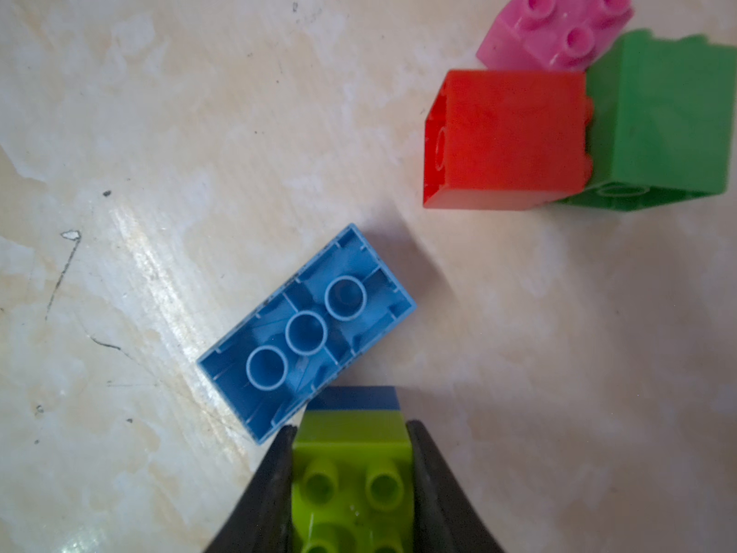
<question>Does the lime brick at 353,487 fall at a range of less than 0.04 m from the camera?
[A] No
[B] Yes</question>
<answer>A</answer>
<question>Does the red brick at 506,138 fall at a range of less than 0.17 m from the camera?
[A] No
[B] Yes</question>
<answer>B</answer>
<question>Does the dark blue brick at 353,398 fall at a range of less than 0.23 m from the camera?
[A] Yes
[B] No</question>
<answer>A</answer>
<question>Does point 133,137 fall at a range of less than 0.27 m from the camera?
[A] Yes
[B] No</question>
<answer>A</answer>
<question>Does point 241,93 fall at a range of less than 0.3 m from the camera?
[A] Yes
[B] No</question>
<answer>A</answer>
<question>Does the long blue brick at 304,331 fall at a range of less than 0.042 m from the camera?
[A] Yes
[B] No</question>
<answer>B</answer>
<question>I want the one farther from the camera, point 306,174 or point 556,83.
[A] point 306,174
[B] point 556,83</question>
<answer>A</answer>
